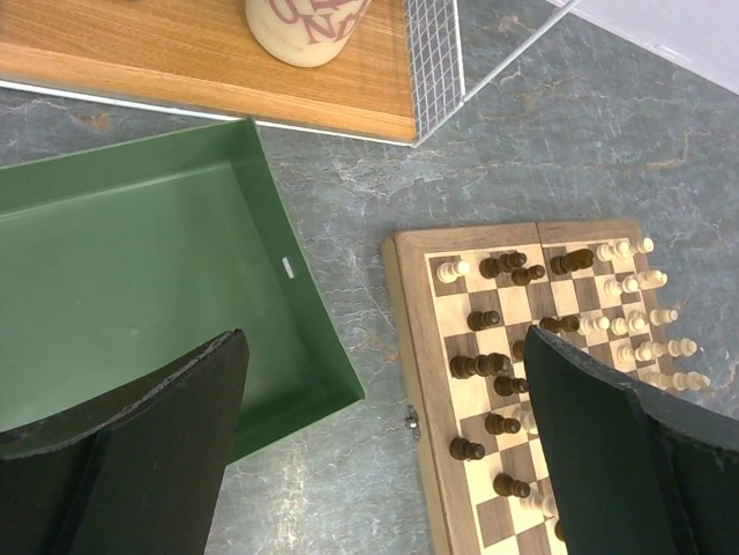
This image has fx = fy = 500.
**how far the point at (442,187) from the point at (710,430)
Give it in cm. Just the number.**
37

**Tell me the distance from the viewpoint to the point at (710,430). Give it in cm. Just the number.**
7

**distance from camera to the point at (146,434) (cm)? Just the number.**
9

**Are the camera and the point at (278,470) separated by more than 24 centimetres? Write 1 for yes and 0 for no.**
1

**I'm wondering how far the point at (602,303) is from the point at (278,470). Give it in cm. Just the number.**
32

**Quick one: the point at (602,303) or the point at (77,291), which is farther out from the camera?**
point at (602,303)

